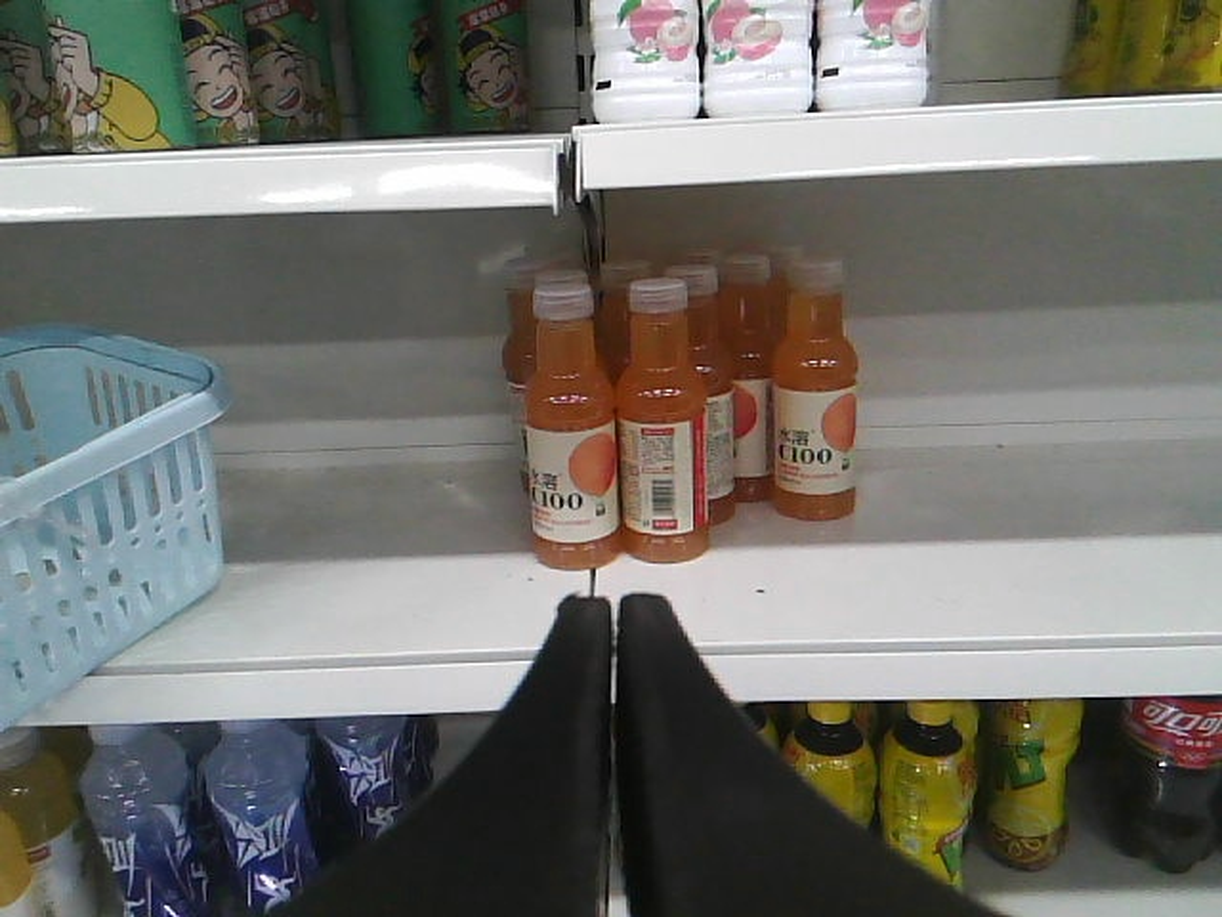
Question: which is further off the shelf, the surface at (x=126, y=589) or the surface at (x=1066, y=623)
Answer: It's the surface at (x=126, y=589).

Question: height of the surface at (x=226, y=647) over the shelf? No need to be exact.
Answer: Its height is 0 cm.

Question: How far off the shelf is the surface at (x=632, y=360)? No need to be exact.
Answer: It's 14 cm up.

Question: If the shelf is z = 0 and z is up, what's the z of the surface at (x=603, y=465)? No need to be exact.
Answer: Its height is 8 cm.

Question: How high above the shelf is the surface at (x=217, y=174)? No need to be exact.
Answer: It's 29 cm up.

